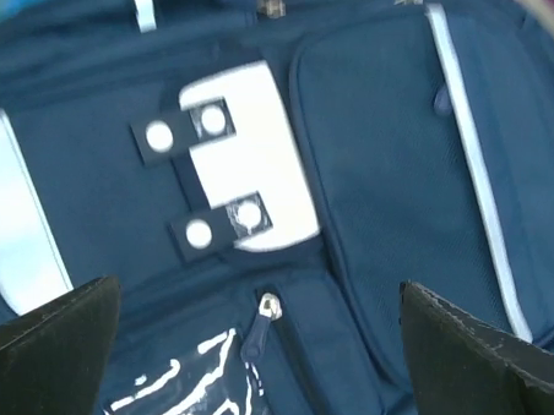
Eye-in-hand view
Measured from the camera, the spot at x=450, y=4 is 30.7 cm away.
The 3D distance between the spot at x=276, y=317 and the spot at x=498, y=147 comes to 17.9 cm.
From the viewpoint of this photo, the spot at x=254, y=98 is 28.7 cm away.
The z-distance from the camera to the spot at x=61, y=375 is 10.8 cm.
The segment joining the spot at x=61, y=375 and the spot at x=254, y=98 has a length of 20.9 cm.
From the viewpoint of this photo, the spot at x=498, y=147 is 30.6 cm away.
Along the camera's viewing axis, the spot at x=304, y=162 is 29.3 cm out.
